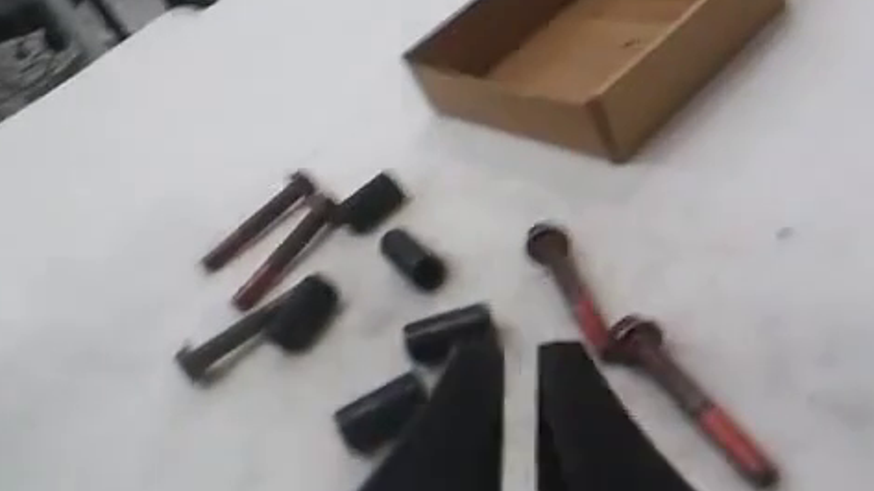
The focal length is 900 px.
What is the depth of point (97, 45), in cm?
188.8
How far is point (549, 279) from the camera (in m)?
0.368
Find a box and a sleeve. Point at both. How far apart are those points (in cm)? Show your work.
Box: at (520, 104), depth ~ 43.6 cm
Sleeve: at (448, 329), depth ~ 34.7 cm
Gap in the image plane ~ 9.6 cm
Depth gap = 43.6 - 34.7 = 8.9 cm
Straight-line distance = sqrt(gap in the image plane**2 + depth gap**2) = sqrt(9.6**2 + 8.9**2) = 13.1 cm
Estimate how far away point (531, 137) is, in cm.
45.5
